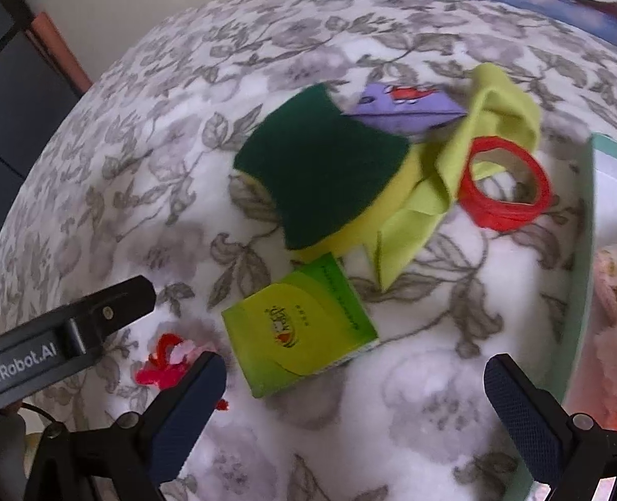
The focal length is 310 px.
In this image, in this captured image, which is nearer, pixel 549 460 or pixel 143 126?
pixel 549 460

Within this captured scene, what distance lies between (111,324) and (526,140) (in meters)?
0.241

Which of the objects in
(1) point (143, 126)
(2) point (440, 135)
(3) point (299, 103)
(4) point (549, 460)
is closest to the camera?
(4) point (549, 460)

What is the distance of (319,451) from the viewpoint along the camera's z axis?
0.130m

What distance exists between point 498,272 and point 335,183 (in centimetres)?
9.5

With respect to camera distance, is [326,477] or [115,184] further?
[115,184]

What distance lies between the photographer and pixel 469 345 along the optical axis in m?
0.131

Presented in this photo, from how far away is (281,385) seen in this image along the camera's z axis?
13.1 centimetres

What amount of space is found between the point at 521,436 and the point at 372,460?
0.080m

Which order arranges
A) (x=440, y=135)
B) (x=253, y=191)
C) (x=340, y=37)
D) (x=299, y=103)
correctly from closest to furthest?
(x=440, y=135) → (x=299, y=103) → (x=253, y=191) → (x=340, y=37)

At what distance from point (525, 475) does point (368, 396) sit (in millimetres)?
86

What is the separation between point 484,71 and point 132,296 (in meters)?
0.217

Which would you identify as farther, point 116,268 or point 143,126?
point 143,126

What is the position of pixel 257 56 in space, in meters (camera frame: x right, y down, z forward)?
(-0.062, -0.210, 0.291)

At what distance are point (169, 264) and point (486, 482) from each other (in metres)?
0.231

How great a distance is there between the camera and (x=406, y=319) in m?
0.145

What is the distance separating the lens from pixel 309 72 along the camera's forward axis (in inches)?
9.76

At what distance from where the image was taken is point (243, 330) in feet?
0.465

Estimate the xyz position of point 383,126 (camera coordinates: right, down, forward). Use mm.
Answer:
(38, -65, 151)

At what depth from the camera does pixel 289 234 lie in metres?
0.149

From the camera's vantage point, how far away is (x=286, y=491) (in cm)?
12.5

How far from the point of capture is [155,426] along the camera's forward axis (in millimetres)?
66

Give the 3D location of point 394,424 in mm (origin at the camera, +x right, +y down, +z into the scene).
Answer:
(38, 82, 126)
